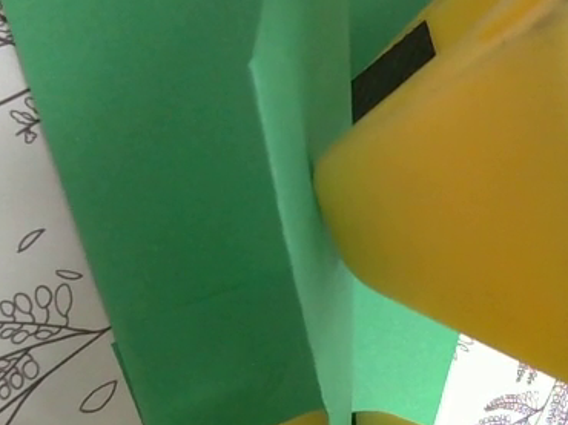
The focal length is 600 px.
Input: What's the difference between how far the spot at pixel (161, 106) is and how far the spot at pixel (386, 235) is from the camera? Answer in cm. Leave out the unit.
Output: 4.7
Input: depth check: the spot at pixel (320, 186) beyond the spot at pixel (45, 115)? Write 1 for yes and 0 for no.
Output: 0
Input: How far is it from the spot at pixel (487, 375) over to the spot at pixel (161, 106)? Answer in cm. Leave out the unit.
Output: 9.2
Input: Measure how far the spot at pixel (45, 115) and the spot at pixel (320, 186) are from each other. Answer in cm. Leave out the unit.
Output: 5.8
